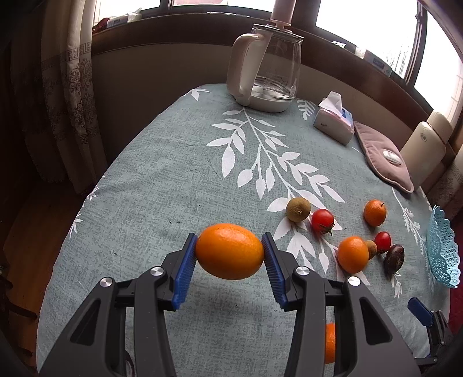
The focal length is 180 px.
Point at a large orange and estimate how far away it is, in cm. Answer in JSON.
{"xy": [230, 251], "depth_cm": 9.6}
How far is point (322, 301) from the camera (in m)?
0.053
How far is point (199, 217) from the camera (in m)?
0.168
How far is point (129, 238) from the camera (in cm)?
13.7
